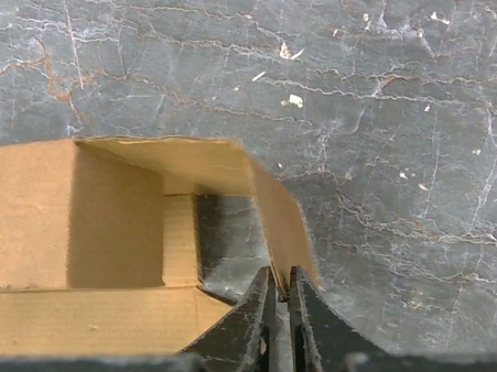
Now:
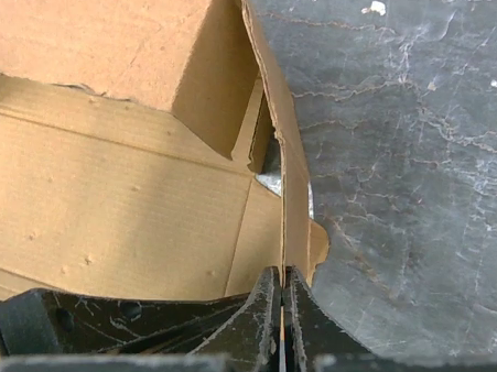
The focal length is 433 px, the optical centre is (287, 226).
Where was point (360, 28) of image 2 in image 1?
[280, 119]
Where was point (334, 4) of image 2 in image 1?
[254, 95]
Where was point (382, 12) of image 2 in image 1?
[300, 105]
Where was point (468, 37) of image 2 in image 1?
[378, 132]
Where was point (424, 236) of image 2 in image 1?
[349, 313]
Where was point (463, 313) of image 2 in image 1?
out of view
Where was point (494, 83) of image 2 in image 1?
[402, 174]
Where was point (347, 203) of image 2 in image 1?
hidden
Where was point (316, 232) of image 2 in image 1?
hidden
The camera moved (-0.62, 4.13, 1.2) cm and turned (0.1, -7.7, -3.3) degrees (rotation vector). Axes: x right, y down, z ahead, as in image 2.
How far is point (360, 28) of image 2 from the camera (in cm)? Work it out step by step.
Same point in image 1: (280, 119)
Lens distortion: small
Corrected for the turn = (280, 119) rotated by (-0.1, 7.7, 3.3) degrees = (345, 120)
Disparity in y = 120 − 28 = 92 px
Pixels from centre = 120 − 226 = -106 px
Depth = (focal length × move down − pixels from centre × move ahead) ÷ disparity = (433 × 4.13 − (-106) × 1.2) ÷ 92 = (1788.29 − (-127.2)) ÷ 92 = 1915.49 ÷ 92 = 20.8 cm
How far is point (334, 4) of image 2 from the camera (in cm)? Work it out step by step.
Same point in image 1: (254, 95)
Lens distortion: small
Corrected for the turn = (254, 95) rotated by (-0.1, 7.7, 3.3) degrees = (320, 96)
Disparity in y = 96 − 4 = 92 px
Pixels from centre = 96 − 226 = -130 px
Depth = (focal length × move down − pixels from centre × move ahead) ÷ disparity = (433 × 4.13 − (-130) × 1.2) ÷ 92 = (1788.29 − (-156)) ÷ 92 = 1944.29 ÷ 92 = 21.1 cm
